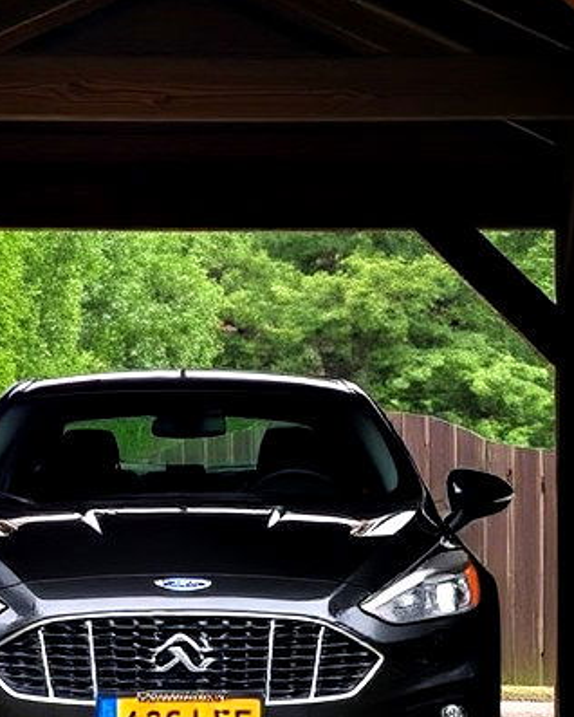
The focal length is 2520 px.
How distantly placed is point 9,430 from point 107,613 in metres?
1.79

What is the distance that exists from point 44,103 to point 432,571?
8.53 feet

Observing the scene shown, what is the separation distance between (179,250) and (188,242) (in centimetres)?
62

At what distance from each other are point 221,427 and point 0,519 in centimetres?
107

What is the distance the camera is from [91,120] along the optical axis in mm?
9842

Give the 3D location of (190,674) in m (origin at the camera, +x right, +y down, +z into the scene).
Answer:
(-0.31, 1.00, 8.01)

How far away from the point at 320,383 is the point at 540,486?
9128mm

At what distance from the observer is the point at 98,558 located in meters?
8.35

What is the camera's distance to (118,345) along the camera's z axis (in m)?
36.4

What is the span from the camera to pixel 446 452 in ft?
64.5

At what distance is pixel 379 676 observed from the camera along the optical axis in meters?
8.10

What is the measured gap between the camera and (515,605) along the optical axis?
18.7 m

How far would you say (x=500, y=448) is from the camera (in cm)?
1904

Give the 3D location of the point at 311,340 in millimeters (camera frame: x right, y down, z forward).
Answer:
(363, -271, 37848)

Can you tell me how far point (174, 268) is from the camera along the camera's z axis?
119 feet

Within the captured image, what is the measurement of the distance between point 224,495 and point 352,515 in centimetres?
52

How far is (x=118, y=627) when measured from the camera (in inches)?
316

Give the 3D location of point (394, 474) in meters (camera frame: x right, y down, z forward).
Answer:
(0.40, 0.43, 9.47)
